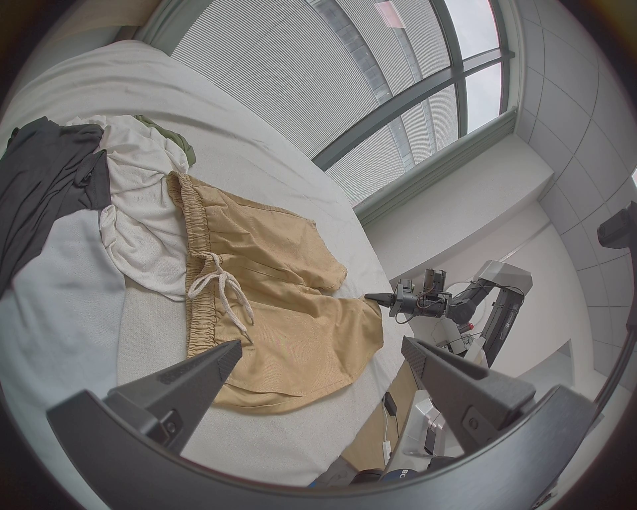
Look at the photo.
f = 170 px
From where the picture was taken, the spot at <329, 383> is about 29 centimeters away.
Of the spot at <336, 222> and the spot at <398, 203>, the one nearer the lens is the spot at <336, 222>.
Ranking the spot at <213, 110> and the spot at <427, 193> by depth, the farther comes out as the spot at <427, 193>.
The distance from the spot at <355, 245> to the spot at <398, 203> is 149 centimeters.
